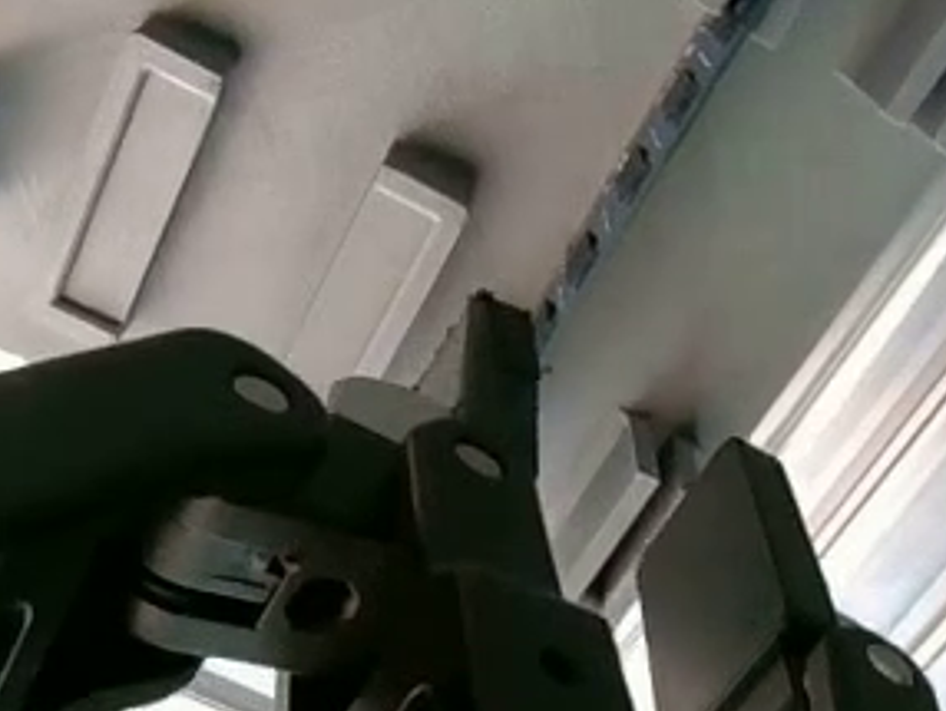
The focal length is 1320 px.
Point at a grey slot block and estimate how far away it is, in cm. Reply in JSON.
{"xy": [170, 74], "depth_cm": 22.1}
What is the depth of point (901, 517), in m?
0.282
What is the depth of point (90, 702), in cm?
10.1
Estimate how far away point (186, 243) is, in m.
0.248
